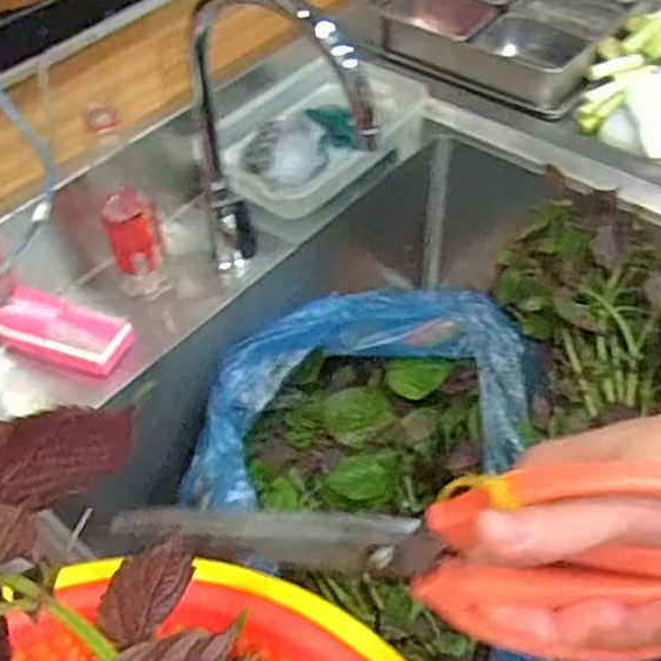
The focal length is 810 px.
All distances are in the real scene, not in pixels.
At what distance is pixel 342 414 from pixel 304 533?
2.213 ft

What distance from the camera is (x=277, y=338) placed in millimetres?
869

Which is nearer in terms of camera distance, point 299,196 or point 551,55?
point 299,196

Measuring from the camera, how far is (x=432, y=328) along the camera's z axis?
0.919 m

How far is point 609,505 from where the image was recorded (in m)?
0.262

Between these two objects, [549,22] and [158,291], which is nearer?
[158,291]

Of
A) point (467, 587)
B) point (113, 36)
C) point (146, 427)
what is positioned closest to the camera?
point (467, 587)

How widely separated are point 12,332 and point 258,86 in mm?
443

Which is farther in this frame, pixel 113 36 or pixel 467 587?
pixel 113 36

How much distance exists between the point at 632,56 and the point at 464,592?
36.34 inches

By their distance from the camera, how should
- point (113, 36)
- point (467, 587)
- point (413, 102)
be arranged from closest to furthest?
point (467, 587), point (113, 36), point (413, 102)

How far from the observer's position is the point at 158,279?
2.776ft

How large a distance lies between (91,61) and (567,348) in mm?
600

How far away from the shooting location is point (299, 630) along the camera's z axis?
432 millimetres

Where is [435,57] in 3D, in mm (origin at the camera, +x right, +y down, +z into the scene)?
(140, -363, 1064)

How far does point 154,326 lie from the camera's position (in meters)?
0.843

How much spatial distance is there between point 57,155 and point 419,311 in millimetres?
421

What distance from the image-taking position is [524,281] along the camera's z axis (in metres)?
0.915

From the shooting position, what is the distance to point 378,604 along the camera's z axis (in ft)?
2.685

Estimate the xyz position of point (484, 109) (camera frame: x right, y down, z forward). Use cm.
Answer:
(19.4, -27.8, 100.9)

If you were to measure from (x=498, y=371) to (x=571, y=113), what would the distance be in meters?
0.360

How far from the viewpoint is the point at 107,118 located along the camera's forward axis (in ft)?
2.338

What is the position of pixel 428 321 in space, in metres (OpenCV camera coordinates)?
(0.112, -0.010, 0.920)
